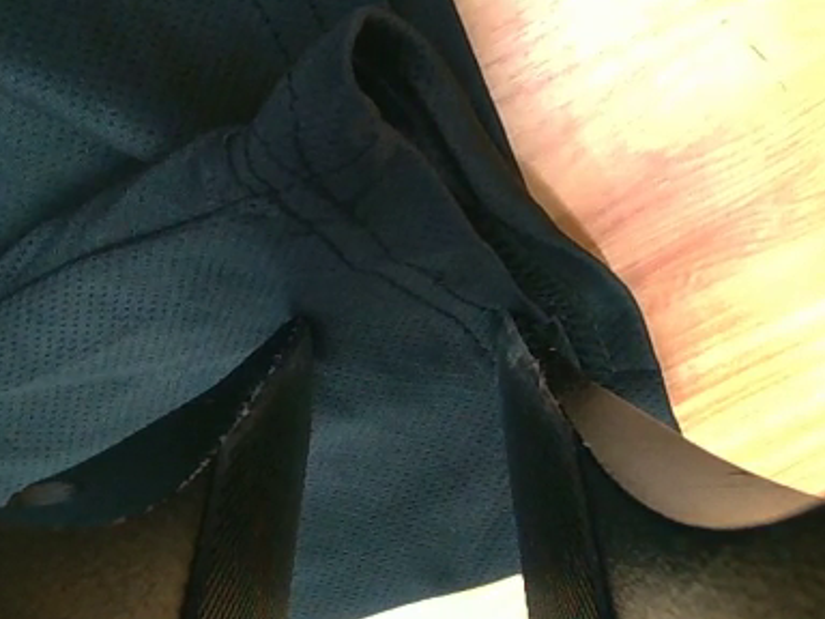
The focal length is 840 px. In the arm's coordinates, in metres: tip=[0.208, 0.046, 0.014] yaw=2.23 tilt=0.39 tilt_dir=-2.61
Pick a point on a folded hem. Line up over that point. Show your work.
Folded hem: at (377, 91)
Spot straight below the gripper: (404, 339)
Error right in the picture ≈ -0.004 m
Error up in the picture ≈ 0.047 m
Picture right, in the arm's axes = (cos(yaw), sin(yaw)) = (cos(2.23), sin(2.23)) = (-0.612, 0.790)
Picture up, in the arm's axes = (-sin(yaw), cos(yaw)) = (-0.790, -0.612)
Move = error right × picture right + error up × picture up = -0.004 × (-0.612, 0.790) + 0.047 × (-0.790, -0.612) = (-0.035, -0.032) m
Target = tip + move = (0.208, 0.046) + (-0.035, -0.032) = (0.173, 0.014) m
Length of the move = √((-0.035)² + (-0.032)²) = 0.047 m
Lined up before the move (within 0.02 m)? 0.047 ≥ 0.02, so no
